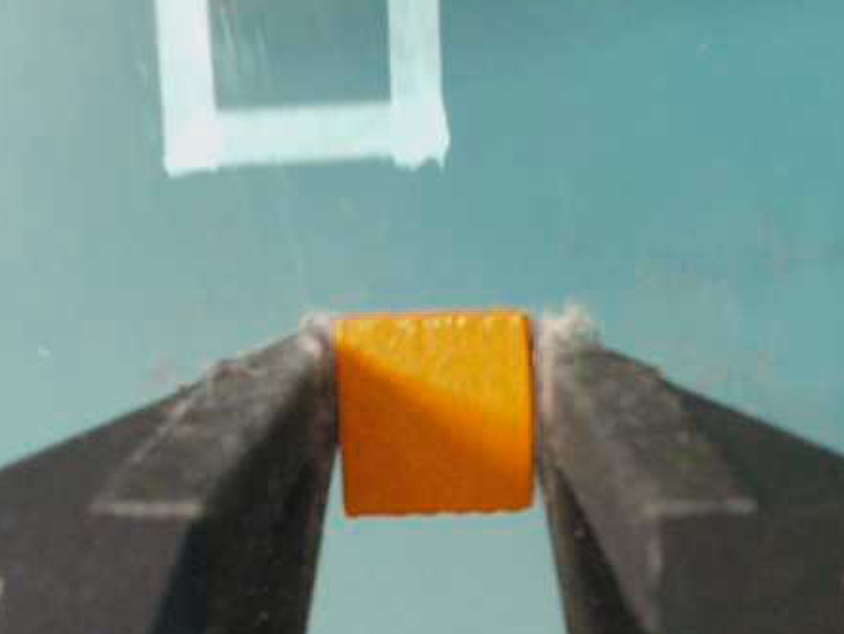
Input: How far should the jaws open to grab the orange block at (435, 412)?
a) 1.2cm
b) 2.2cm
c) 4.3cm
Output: b
